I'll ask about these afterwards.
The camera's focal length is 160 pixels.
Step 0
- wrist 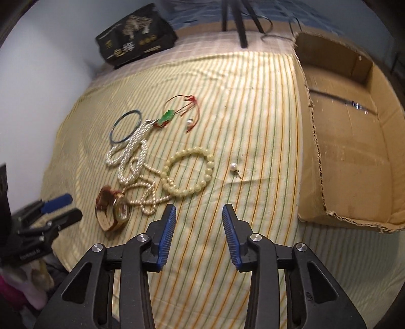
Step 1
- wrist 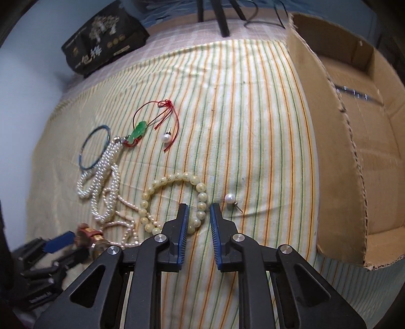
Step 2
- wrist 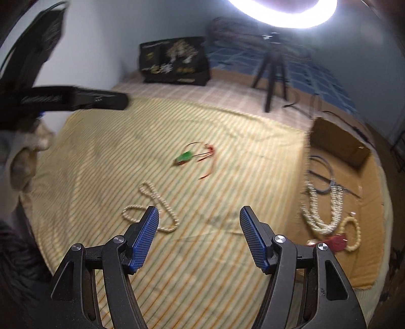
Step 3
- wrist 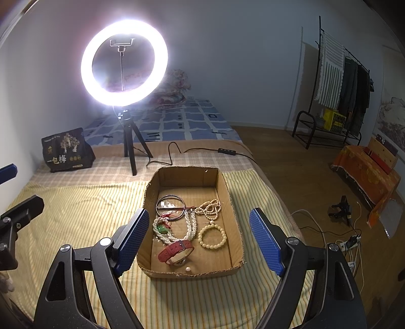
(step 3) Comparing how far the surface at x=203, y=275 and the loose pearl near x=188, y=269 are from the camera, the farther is the loose pearl near x=188, y=269.
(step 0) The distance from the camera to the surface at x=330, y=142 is 127 mm.
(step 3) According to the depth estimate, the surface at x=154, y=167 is 500 mm from the camera.
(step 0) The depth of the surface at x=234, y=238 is 78 mm.
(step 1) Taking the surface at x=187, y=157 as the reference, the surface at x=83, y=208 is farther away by 21 mm.
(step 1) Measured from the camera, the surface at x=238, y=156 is 125 mm away.
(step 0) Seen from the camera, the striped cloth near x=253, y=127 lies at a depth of 167 mm.
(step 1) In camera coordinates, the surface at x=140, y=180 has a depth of 144 mm.
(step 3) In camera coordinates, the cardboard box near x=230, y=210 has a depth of 302 mm.
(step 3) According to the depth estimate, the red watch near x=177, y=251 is 219 mm from the camera.
